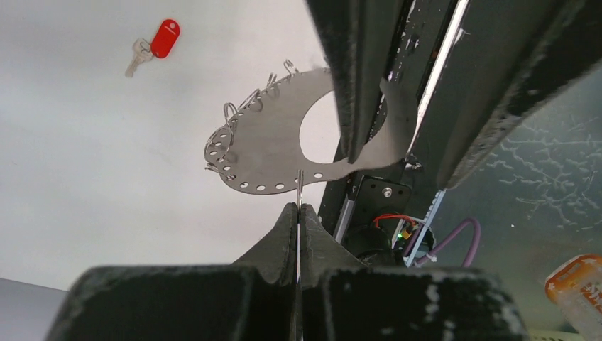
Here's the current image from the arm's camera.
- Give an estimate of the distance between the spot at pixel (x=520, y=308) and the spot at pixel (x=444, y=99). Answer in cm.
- 39.7 cm.
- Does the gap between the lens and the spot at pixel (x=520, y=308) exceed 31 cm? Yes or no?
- Yes.
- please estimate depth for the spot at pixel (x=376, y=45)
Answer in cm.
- 7.7 cm.
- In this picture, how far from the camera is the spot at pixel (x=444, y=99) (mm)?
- 378 mm.
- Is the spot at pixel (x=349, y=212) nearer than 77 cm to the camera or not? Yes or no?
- Yes.
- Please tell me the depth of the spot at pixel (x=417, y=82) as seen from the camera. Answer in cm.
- 37.2 cm.
